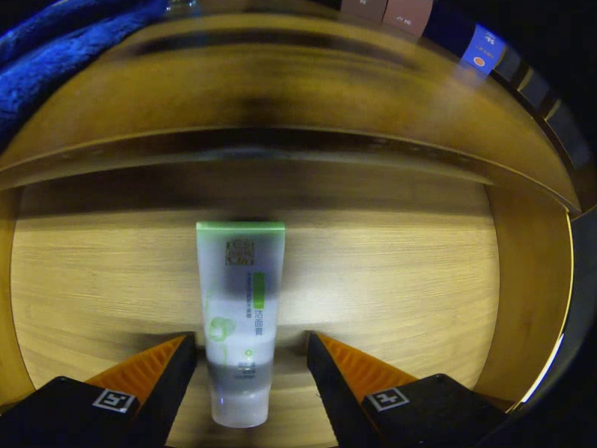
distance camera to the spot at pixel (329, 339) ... 0.13 meters
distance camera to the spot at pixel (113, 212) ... 0.14 meters
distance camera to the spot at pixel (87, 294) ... 0.12 meters
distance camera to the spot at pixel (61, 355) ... 0.10 meters
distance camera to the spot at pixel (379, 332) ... 0.15 meters
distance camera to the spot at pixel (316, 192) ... 0.17 meters
